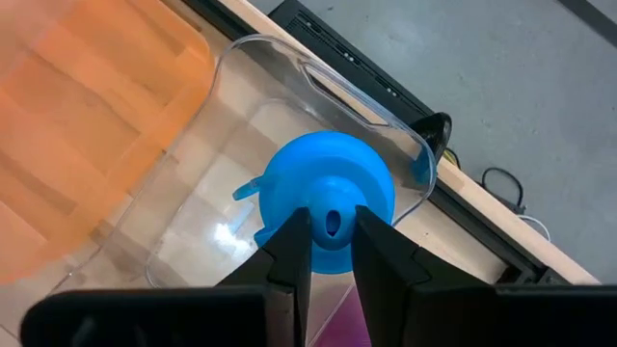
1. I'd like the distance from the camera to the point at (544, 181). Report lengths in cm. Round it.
It's roughly 117 cm from the lens.
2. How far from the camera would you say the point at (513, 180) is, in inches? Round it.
Depth: 46 in.
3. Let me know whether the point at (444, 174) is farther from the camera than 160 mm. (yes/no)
Yes
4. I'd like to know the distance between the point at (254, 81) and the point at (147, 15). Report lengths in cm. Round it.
Roughly 13 cm.
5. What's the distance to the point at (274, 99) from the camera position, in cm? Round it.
Looks like 32 cm.
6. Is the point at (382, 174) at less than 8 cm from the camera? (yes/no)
No
